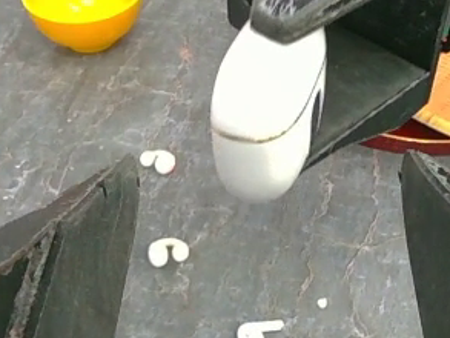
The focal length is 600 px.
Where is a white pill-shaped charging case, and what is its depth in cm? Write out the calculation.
Location: (266, 100)
Edge pixels: (259, 201), (272, 42)
Size in the image = sqrt((272 - 259)^2 + (201 - 42)^2) = 160 px
Physical size ≈ 4.1 cm
Depth = focal length * physical size / size in the image = 600 * 4.1 / 160 = 15.4 cm
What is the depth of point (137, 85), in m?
0.562
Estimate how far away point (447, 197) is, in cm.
11.6
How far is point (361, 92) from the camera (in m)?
0.209
